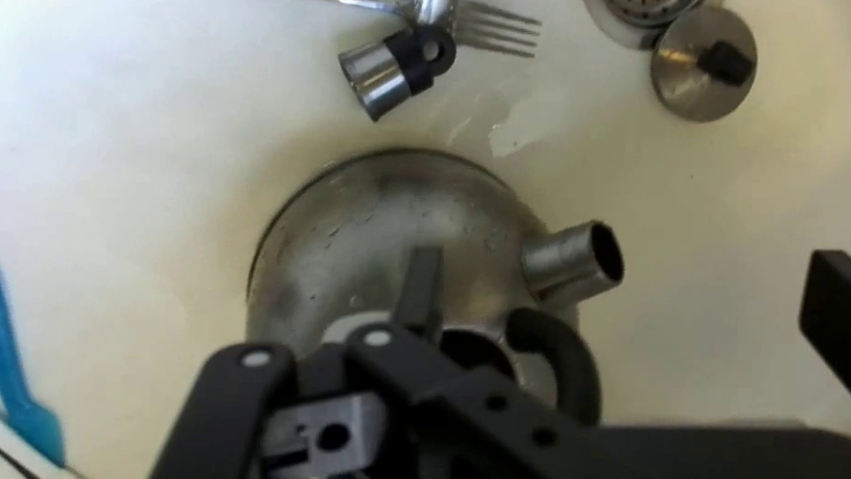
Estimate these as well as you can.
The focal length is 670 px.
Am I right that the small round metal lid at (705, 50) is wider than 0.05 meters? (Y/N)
Y
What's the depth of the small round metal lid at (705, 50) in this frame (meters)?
0.440
